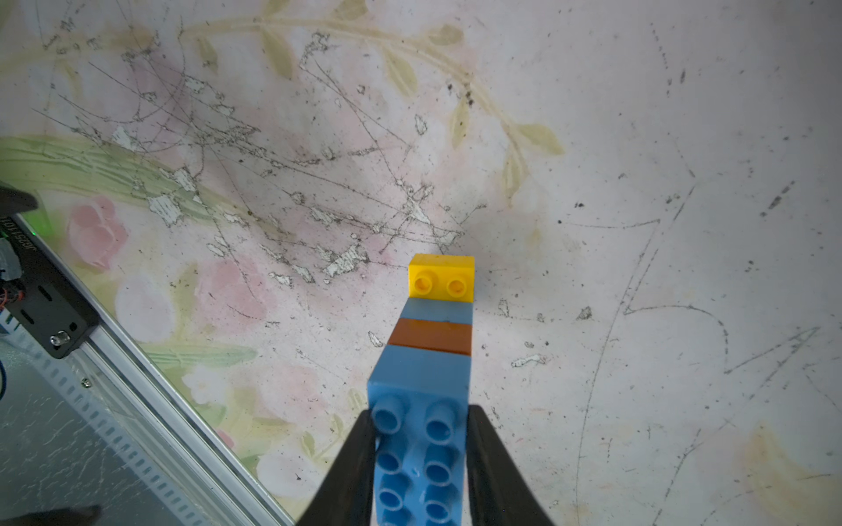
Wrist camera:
you're the gripper. is the long blue brick @ 419,382 less than 4 centimetres from your fingertips?
Yes.

